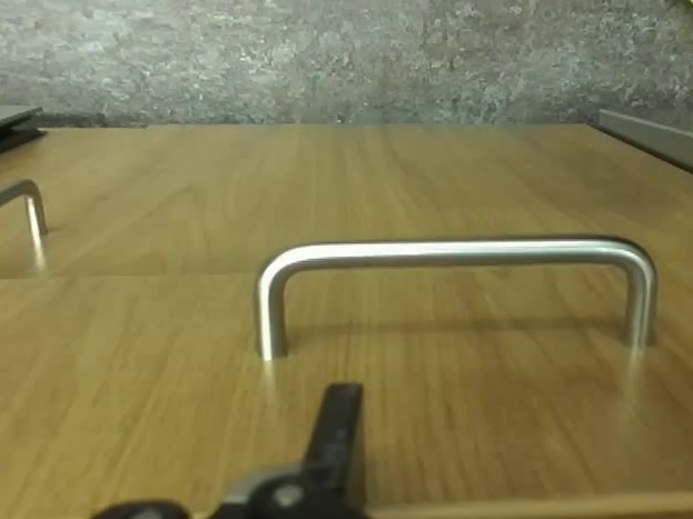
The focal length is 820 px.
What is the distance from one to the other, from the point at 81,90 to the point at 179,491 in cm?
83.0

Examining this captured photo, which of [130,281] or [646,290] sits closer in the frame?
[646,290]

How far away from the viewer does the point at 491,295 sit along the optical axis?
0.838 ft

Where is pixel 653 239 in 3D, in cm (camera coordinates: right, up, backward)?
(16.0, 1.1, -41.4)

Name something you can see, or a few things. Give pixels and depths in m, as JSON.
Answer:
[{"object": "drawer", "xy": [484, 410], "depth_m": 0.185}]

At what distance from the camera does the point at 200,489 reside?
159 millimetres

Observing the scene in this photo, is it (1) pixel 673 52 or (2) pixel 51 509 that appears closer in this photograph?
(2) pixel 51 509

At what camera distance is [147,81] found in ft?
3.004

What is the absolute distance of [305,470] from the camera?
0.126 m

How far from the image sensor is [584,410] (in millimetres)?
183

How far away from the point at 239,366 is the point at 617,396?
9.5cm

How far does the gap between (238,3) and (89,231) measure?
0.514 meters

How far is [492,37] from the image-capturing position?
90.2 centimetres

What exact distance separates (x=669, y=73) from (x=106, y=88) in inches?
24.47

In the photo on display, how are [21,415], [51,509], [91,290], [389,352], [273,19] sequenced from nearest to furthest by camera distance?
[51,509]
[21,415]
[389,352]
[91,290]
[273,19]

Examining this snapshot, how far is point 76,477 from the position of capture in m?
0.164

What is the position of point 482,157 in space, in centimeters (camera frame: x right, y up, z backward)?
(11.0, 8.2, -65.5)

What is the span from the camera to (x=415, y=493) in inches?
6.10
